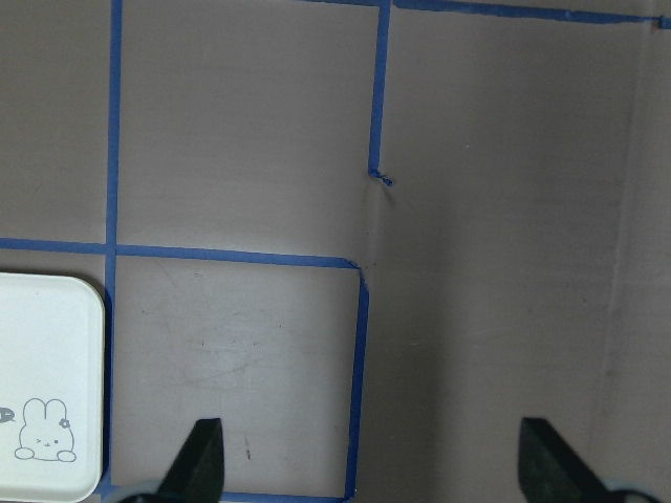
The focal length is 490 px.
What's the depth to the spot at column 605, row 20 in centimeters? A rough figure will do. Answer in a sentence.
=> The spot at column 605, row 20 sits about 44 cm away.
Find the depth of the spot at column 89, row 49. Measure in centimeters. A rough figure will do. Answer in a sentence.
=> That's 44 cm.
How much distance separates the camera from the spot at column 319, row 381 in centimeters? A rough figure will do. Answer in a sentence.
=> I'd say 47 cm.
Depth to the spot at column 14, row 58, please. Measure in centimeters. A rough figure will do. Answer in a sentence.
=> The camera is 44 cm from the spot at column 14, row 58.
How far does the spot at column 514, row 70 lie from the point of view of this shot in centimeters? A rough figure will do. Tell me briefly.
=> Roughly 45 cm from the viewpoint.
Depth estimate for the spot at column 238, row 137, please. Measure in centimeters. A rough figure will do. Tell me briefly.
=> Depth: 45 cm.
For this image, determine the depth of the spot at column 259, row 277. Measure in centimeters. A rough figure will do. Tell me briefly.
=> 46 cm.
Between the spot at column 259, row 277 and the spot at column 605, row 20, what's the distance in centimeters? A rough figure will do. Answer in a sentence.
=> I'd say 40 cm.
